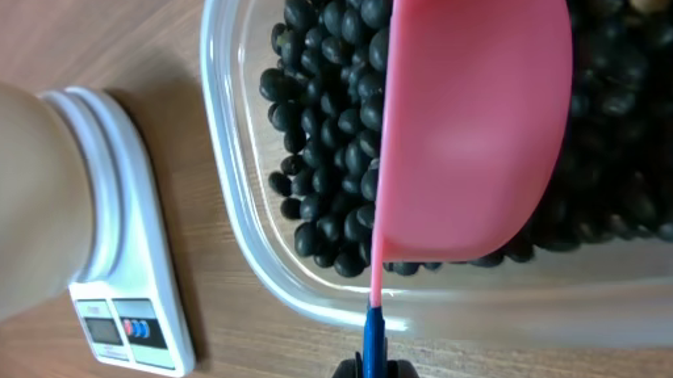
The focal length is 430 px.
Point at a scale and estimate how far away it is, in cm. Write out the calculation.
Pixel: (124, 288)
Endpoints: (77, 86), (143, 370)
Size in the image = √((143 − 77)² + (370 − 86)²) = 292 px
True size ≈ 21.5 cm
Depth = focal length × true size / size in the image = 430 × 21.5 / 292 = 31.7 cm
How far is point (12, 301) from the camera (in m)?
0.248
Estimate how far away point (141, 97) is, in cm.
29.6
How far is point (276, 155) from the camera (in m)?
0.142
